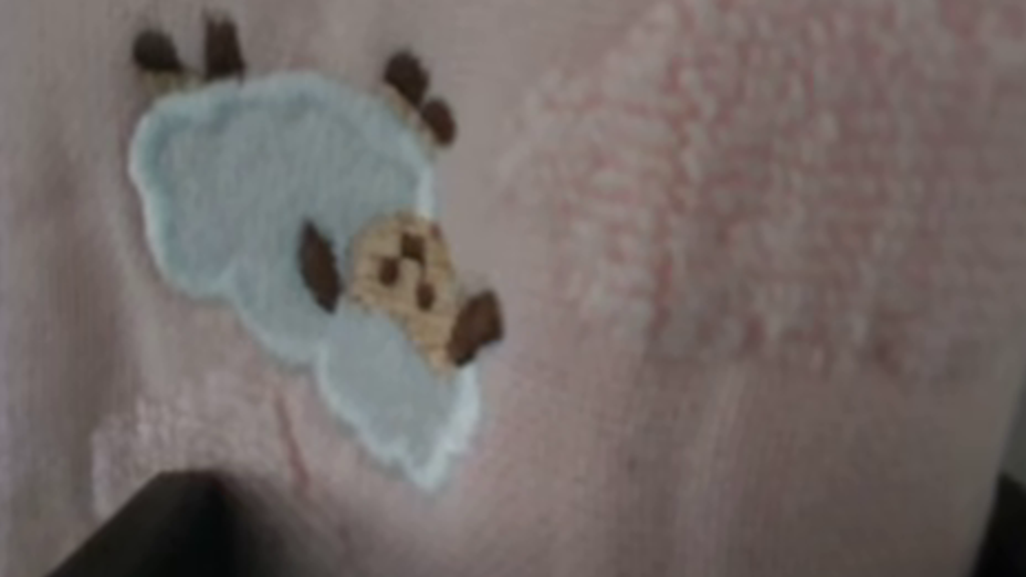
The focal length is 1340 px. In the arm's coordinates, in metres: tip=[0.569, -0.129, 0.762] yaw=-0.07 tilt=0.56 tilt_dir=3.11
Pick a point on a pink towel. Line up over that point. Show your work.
Pink towel: at (509, 118)
Where the gripper would land: (564, 505)
Error right in the image ≈ 0.003 m
Error up in the image ≈ 0.043 m
Image right, in the arm's axes = (cos(yaw), sin(yaw)) = (cos(-0.07), sin(-0.07)) = (0.998, -0.070)
Image up, in the arm's axes = (-sin(yaw), cos(yaw)) = (0.070, 0.998)
Move = error right × image right + error up × image up = 0.003 × (0.998, -0.070) + 0.043 × (0.070, 0.998) = (0.006, 0.043) m
Target = tip + move = (0.569, -0.129) + (0.006, 0.043) = (0.575, -0.086) m
Length of the move = √(0.006² + 0.043²) = 0.043 m
Lined up before the move (within 0.02 m)? 0.043 ≥ 0.02, so no
